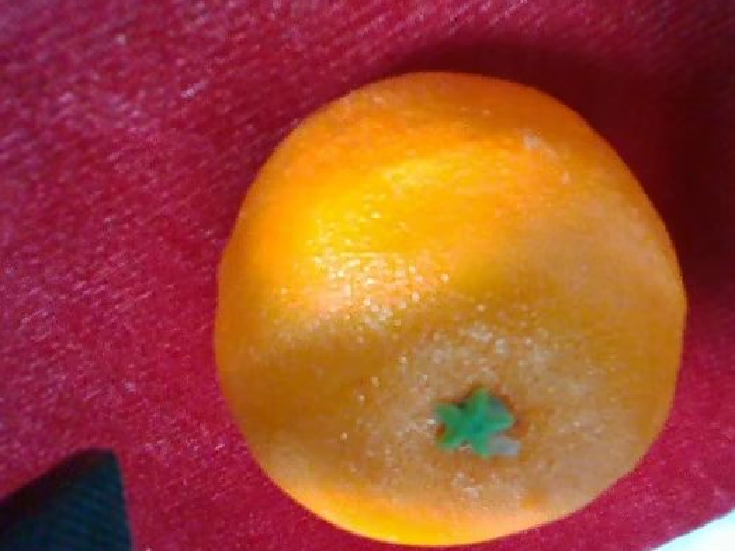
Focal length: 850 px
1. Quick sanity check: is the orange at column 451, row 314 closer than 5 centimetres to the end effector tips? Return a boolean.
true
